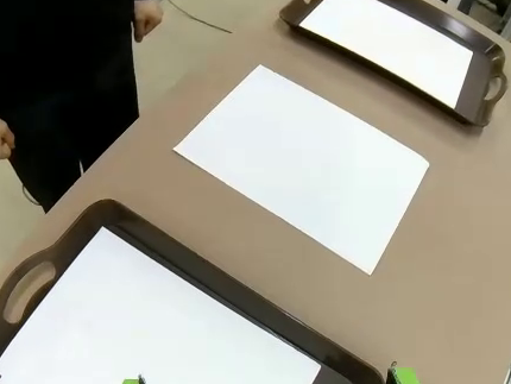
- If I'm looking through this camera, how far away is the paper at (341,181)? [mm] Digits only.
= 553
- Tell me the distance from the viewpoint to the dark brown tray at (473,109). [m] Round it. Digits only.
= 0.63
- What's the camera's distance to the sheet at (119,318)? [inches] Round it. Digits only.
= 18
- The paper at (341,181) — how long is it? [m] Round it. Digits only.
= 0.30
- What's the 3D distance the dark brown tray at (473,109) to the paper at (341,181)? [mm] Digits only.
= 310
